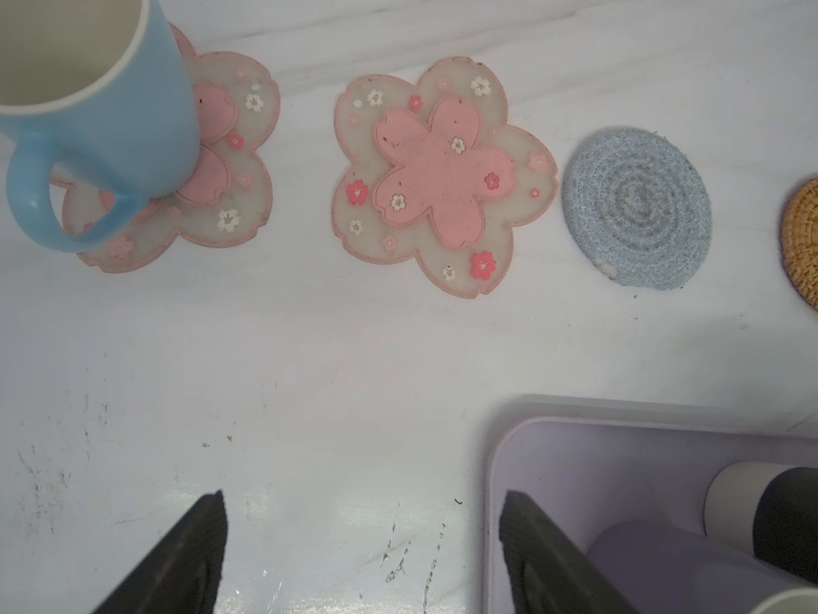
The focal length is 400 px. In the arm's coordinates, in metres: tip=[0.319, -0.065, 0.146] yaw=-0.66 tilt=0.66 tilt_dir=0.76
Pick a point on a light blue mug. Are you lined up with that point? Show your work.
Light blue mug: pixel (70, 104)
Going straight down, the gripper lands at: (338, 432)
Error right in the picture ≈ -0.099 m
Error up in the picture ≈ 0.116 m
Picture right, in the arm's axes = (cos(yaw), sin(yaw)) = (cos(-0.66), sin(-0.66)) = (0.790, -0.613)
Picture up, in the arm's axes = (-sin(yaw), cos(yaw)) = (0.613, 0.790)
Move = error right * picture right + error up * picture up = -0.099 * (0.790, -0.613) + 0.116 * (0.613, 0.790) = (-0.007, 0.152) m
Target = tip + move = (0.319, -0.065) + (-0.007, 0.152) = (0.312, 0.087) m
Length of the move = sqrt((-0.007)^2 + 0.152^2) = 0.152 m
Lined up (within 0.02 m)? 0.152 >= 0.02, so no
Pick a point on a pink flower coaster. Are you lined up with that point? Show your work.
Pink flower coaster: pixel (235, 195)
Going straight down, the gripper lands at: (338, 432)
Error right in the picture ≈ -0.066 m
Error up in the picture ≈ 0.132 m
Picture right, in the arm's axes = (cos(yaw), sin(yaw)) = (cos(-0.66), sin(-0.66)) = (0.790, -0.613)
Picture up, in the arm's axes = (-sin(yaw), cos(yaw)) = (0.613, 0.790)
Move = error right * picture right + error up * picture up = -0.066 * (0.790, -0.613) + 0.132 * (0.613, 0.790) = (0.029, 0.145) m
Target = tip + move = (0.319, -0.065) + (0.029, 0.145) = (0.348, 0.080) m
Length of the move = sqrt(0.029^2 + 0.145^2) = 0.148 m
Lined up (within 0.02 m)? 0.148 >= 0.02, so no
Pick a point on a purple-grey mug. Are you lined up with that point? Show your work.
Purple-grey mug: pixel (691, 573)
Going straight down, the gripper lands at: (338, 432)
Error right in the picture ≈ 0.156 m
Error up in the picture ≈ -0.051 m
Picture right, in the arm's axes = (cos(yaw), sin(yaw)) = (cos(-0.66), sin(-0.66)) = (0.790, -0.613)
Picture up, in the arm's axes = (-sin(yaw), cos(yaw)) = (0.613, 0.790)
Move = error right * picture right + error up * picture up = 0.156 * (0.790, -0.613) + (-0.051) * (0.613, 0.790) = (0.092, -0.136) m
Target = tip + move = (0.319, -0.065) + (0.092, -0.136) = (0.411, -0.201) m
Length of the move = sqrt(0.092^2 + (-0.136)^2) = 0.164 m
Lined up (within 0.02 m)? 0.164 >= 0.02, so no
